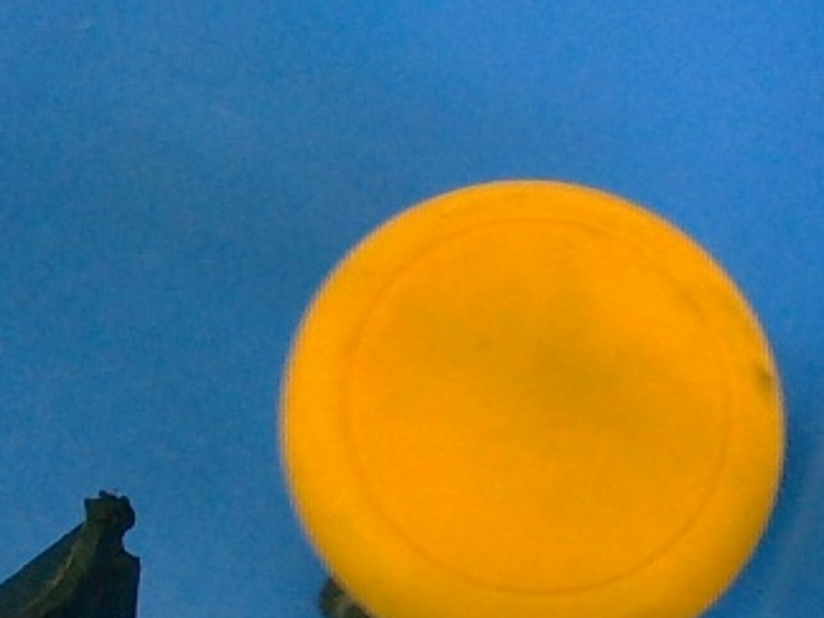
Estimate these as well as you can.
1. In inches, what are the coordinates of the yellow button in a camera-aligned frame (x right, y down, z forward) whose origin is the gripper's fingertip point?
-0.1, -0.6, -0.9
